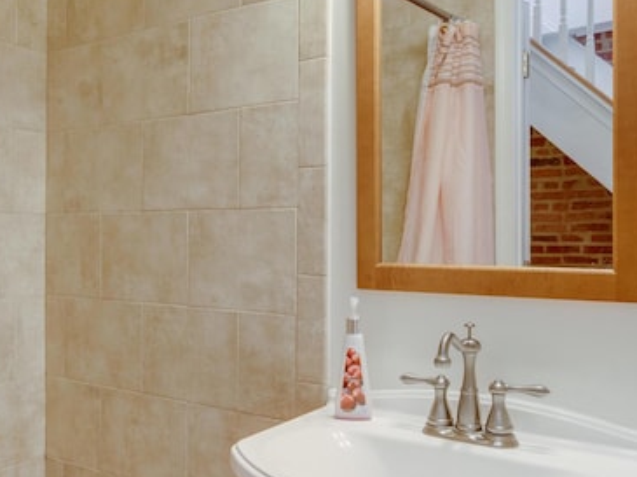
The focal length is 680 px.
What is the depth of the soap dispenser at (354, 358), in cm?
131.8
